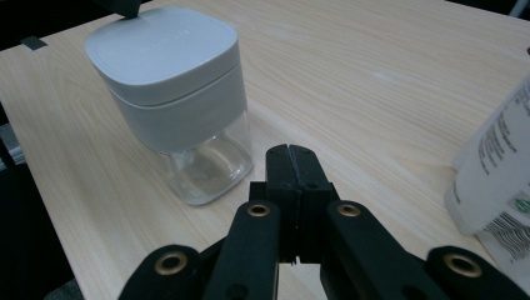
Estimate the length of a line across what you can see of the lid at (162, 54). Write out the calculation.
Physical size ≈ 7.3 cm
Edges: (101, 75), (234, 30)
Size in pixels = √((234 - 101)² + (75 - 30)²) = 140 px
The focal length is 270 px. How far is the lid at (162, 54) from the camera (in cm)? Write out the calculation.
Distance from the camera = focal length · physical size / size in pixels = 270 · 7.3 / 140 = 14.1 cm
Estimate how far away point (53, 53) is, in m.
0.379
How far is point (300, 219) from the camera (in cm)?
8.0
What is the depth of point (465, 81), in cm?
30.0
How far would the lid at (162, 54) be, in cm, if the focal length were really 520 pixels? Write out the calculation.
Distance from the camera = focal length · physical size / size in pixels = 520 · 7.3 / 140 = 27.1 cm
